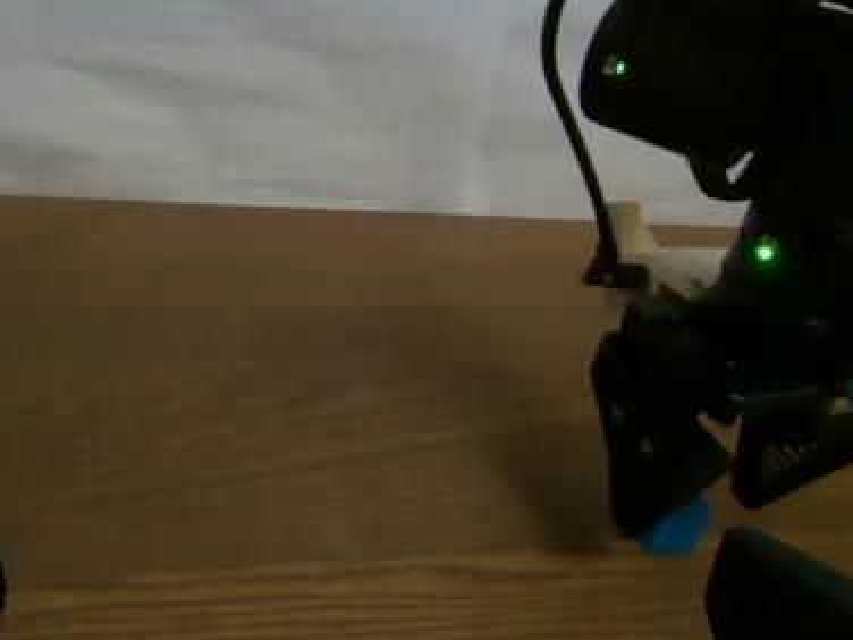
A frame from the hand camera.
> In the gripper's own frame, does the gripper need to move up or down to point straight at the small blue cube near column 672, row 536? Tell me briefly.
Shift down.
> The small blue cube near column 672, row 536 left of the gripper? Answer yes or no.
no
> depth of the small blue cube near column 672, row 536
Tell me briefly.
Approximately 13.5 in.
